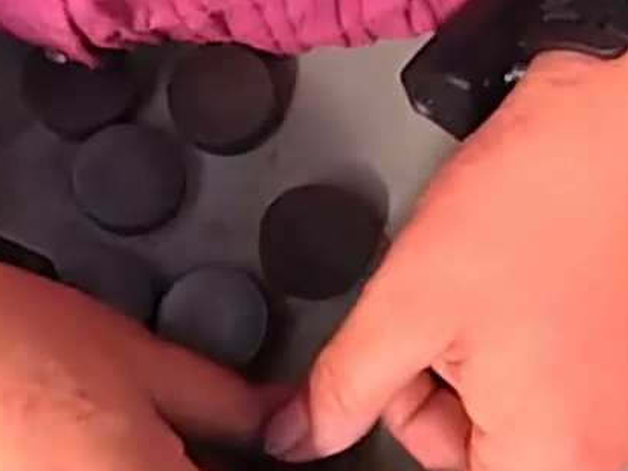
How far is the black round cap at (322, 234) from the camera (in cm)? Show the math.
Opposite edges: (258, 240), (385, 240)
Actual span ~ 3.9 cm
Span in pixels = 385 - 258 = 127 px
Focal length ~ 1030 px
Depth = focal length * actual span / span in pixels = 1030 * 3.9 / 127 = 31.6 cm
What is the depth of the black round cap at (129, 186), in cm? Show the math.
Opposite edges: (71, 179), (187, 179)
Actual span ~ 3.7 cm
Span in pixels = 187 - 71 = 116 px
Depth = focal length * actual span / span in pixels = 1030 * 3.7 / 116 = 32.9 cm
